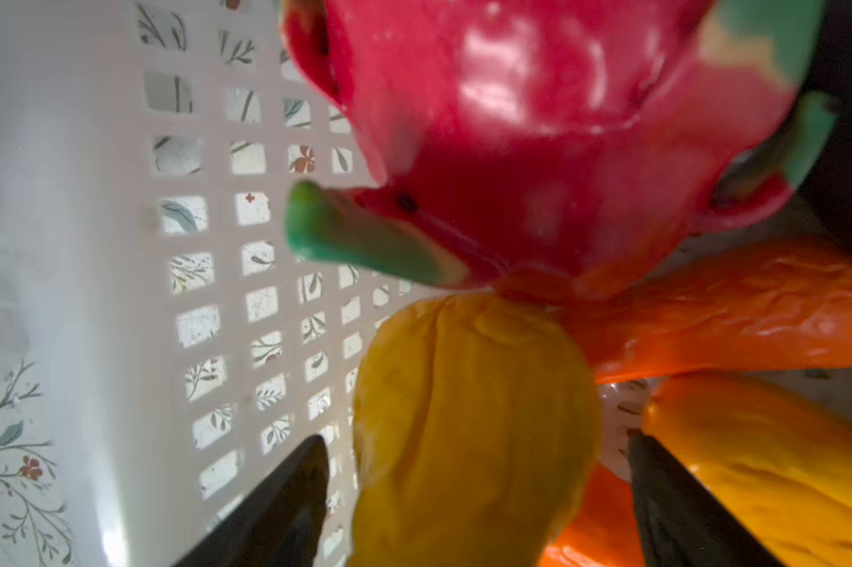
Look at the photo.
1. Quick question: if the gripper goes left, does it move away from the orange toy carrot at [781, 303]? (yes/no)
Yes.
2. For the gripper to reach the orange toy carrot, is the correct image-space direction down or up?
up
